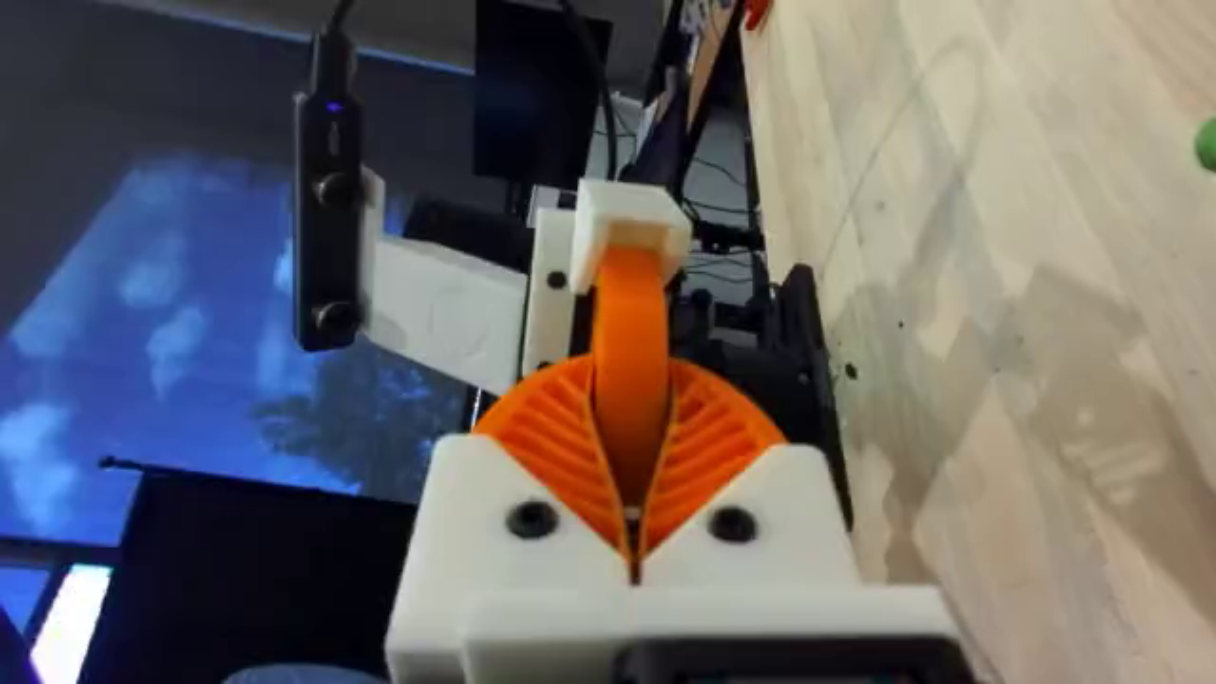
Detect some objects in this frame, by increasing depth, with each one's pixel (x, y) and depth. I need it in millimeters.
black monitor: [215, 580]; 1415 mm
black monitor: [536, 97]; 1903 mm
large blue screen: [162, 337]; 2455 mm

